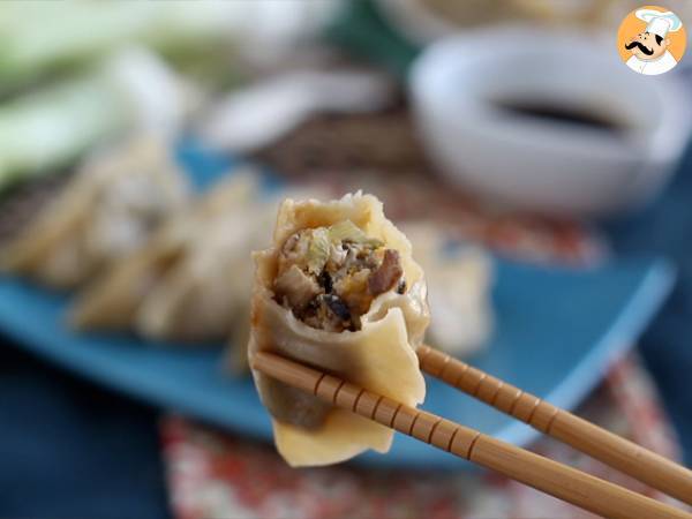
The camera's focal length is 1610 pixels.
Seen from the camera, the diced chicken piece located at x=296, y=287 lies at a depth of 0.354 meters.
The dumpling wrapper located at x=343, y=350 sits 0.353 meters from the camera.
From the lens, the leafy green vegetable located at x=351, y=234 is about 0.359 meters away.
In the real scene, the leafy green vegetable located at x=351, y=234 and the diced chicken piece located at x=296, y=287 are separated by 0.017 meters, point to point.
